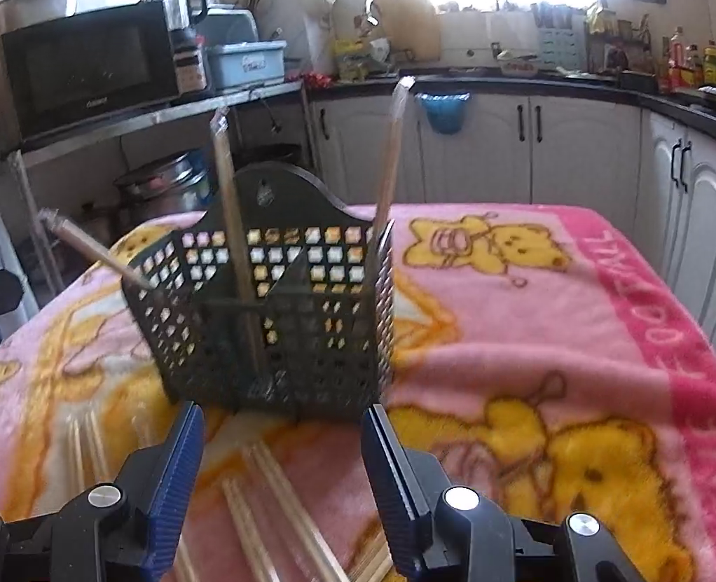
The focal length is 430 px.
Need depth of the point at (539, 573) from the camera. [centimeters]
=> Around 6.7 centimeters.
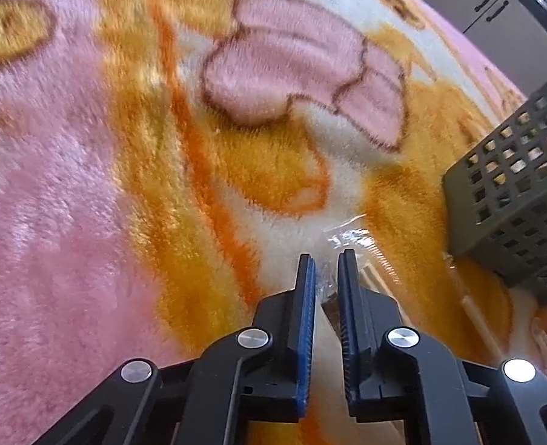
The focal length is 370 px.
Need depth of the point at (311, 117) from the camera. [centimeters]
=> Around 17.9 centimeters.
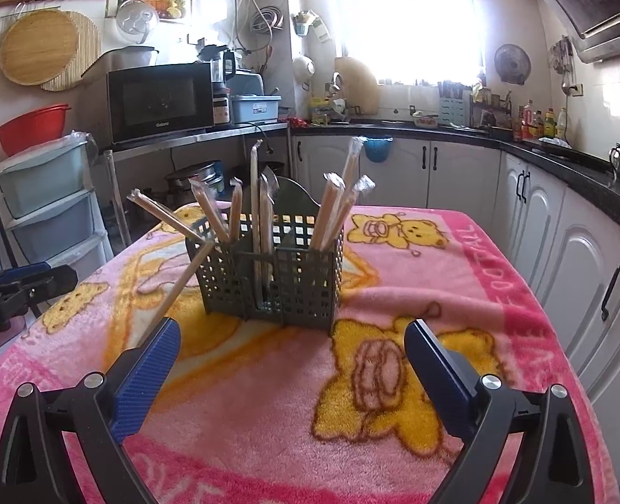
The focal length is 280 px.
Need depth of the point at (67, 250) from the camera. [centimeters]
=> Around 63.1 centimeters.
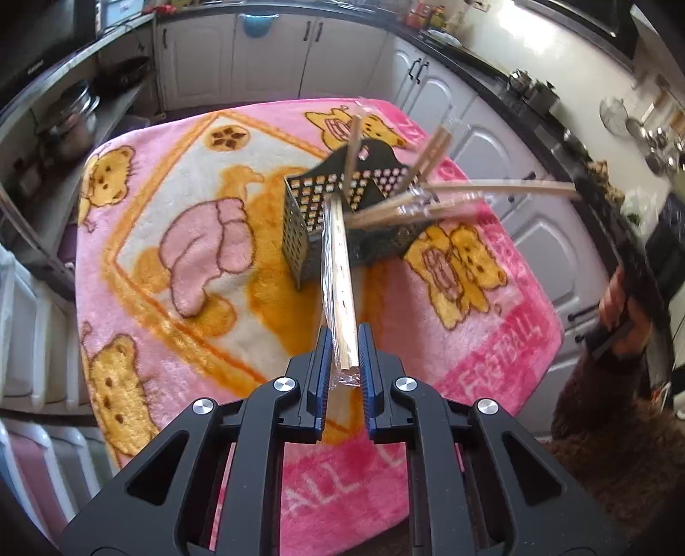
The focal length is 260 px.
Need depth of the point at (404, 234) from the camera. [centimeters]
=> Around 32.7 centimeters.
